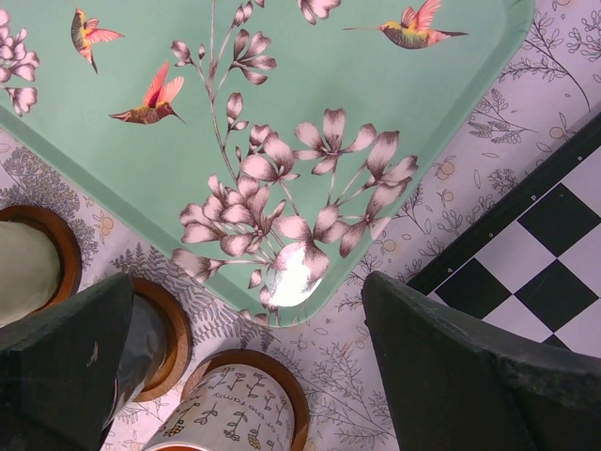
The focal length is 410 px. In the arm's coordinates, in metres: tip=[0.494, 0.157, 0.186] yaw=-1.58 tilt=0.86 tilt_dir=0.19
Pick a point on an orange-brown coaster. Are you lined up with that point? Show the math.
Orange-brown coaster: pixel (147, 288)
Going straight down, the gripper lands at: (300, 245)
Gap right in the image ≈ -0.130 m
Gap up in the image ≈ -0.040 m
Image right, in the arm's axes = (cos(yaw), sin(yaw)) = (cos(-1.58), sin(-1.58)) = (-0.009, -1.000)
Image up, in the arm's axes = (-sin(yaw), cos(yaw)) = (1.000, -0.009)
Move = gap right × image right + gap up × image up = -0.130 × (-0.009, -1.000) + (-0.040) × (1.000, -0.009) = (-0.039, 0.130) m
New position = tip + move = (0.494, 0.157) + (-0.039, 0.130) = (0.455, 0.287) m
Distance to move = √((-0.039)² + 0.130²) = 0.136 m
Lined up (within 0.02 m)? 0.136 ≥ 0.02, so no
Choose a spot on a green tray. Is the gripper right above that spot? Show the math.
Green tray: pixel (269, 235)
Going straight down, the gripper lands at: (300, 245)
Gap right in the image ≈ -0.024 m
Gap up in the image ≈ 0.007 m
Image right, in the arm's axes = (cos(yaw), sin(yaw)) = (cos(-1.58), sin(-1.58)) = (-0.009, -1.000)
Image up, in the arm's axes = (-sin(yaw), cos(yaw)) = (1.000, -0.009)
Move = gap right × image right + gap up × image up = -0.024 × (-0.009, -1.000) + 0.007 × (1.000, -0.009) = (0.007, 0.024) m
New position = tip + move = (0.494, 0.157) + (0.007, 0.024) = (0.501, 0.181) m
Distance to move = √(0.007² + 0.024²) = 0.025 m
Lined up (within 0.02 m)? 0.025 ≥ 0.02, so no
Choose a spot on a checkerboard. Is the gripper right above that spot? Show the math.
Checkerboard: pixel (546, 277)
Going straight down, the gripper lands at: (300, 245)
Gap right in the image ≈ 0.165 m
Gap up in the image ≈ -0.018 m
Image right, in the arm's axes = (cos(yaw), sin(yaw)) = (cos(-1.58), sin(-1.58)) = (-0.009, -1.000)
Image up, in the arm's axes = (-sin(yaw), cos(yaw)) = (1.000, -0.009)
Move = gap right × image right + gap up × image up = 0.165 × (-0.009, -1.000) + (-0.018) × (1.000, -0.009) = (-0.019, -0.165) m
New position = tip + move = (0.494, 0.157) + (-0.019, -0.165) = (0.475, -0.008) m
Distance to move = √((-0.019)² + (-0.165)²) = 0.166 m
Lined up (within 0.02 m)? 0.166 ≥ 0.02, so no
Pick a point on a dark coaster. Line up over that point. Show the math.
Dark coaster: pixel (250, 357)
Going straight down, the gripper lands at: (300, 245)
Gap right in the image ≈ -0.041 m
Gap up in the image ≈ -0.093 m
Image right, in the arm's axes = (cos(yaw), sin(yaw)) = (cos(-1.58), sin(-1.58)) = (-0.009, -1.000)
Image up, in the arm's axes = (-sin(yaw), cos(yaw)) = (1.000, -0.009)
Move = gap right × image right + gap up × image up = -0.041 × (-0.009, -1.000) + (-0.093) × (1.000, -0.009) = (-0.093, 0.042) m
New position = tip + move = (0.494, 0.157) + (-0.093, 0.042) = (0.401, 0.199) m
Distance to move = √((-0.093)² + 0.042²) = 0.102 m
Lined up before the move (within 0.02 m)? 0.102 ≥ 0.02, so no
